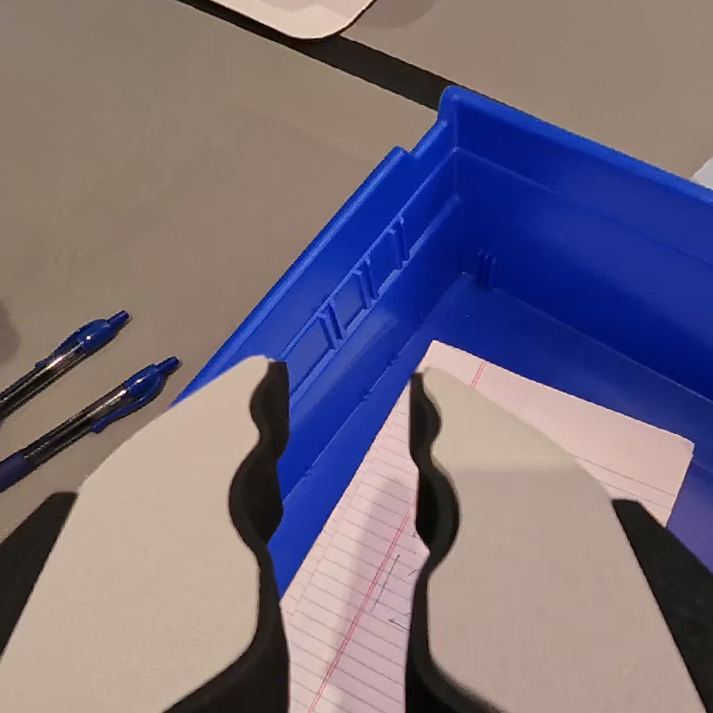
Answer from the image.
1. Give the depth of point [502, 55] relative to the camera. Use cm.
43.5 centimetres
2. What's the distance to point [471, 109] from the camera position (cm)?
28.5 centimetres
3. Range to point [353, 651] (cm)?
28.1 centimetres
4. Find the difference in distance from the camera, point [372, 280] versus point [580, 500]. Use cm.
20.3 centimetres
